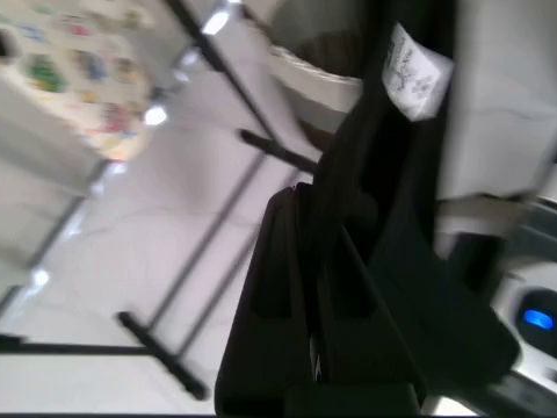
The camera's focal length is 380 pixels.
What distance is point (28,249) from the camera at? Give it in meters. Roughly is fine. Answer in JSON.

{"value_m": 1.4}

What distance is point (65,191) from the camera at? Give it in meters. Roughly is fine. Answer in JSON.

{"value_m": 1.4}

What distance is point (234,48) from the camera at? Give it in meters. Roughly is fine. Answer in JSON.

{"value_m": 1.5}

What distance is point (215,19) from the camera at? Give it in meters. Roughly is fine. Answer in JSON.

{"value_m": 1.6}

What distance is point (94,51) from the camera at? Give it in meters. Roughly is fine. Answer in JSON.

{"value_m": 0.6}

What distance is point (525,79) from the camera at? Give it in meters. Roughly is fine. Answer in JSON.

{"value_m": 1.0}

